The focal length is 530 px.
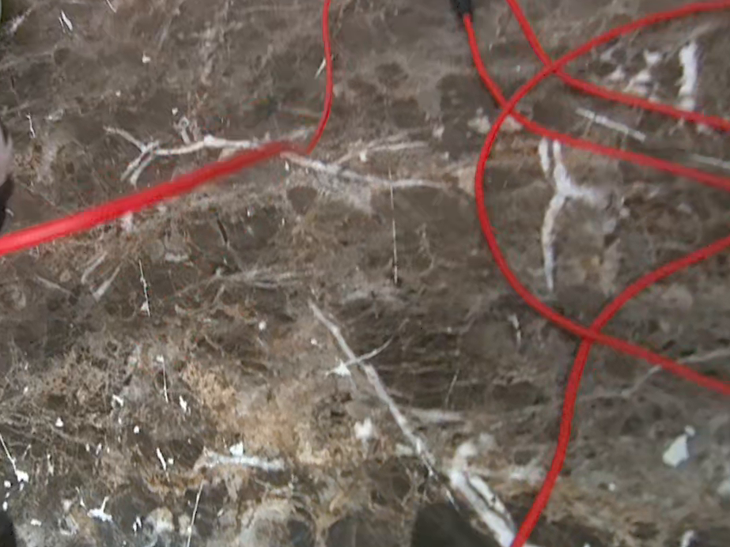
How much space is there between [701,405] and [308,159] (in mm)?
194

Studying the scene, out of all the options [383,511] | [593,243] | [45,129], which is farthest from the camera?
[45,129]

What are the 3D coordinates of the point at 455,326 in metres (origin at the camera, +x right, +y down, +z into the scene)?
(0.037, 0.022, 0.265)

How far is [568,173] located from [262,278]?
15.2 centimetres

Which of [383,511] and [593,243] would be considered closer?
[383,511]

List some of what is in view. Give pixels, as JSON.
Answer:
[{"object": "thin red cable", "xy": [132, 205]}]

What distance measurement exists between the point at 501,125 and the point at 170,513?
24.5 cm

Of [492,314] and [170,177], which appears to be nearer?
[492,314]

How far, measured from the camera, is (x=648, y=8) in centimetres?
30.0

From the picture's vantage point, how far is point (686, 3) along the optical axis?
29.8cm

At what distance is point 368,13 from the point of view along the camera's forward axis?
1.077 feet

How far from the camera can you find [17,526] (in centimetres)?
26.1

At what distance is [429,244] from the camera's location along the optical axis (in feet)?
0.913

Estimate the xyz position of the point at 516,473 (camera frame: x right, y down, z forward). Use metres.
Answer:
(0.055, 0.074, 0.244)

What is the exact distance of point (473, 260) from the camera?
0.273m

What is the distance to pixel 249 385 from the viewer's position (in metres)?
0.268

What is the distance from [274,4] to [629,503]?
0.310 meters

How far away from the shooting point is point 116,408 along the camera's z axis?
273mm
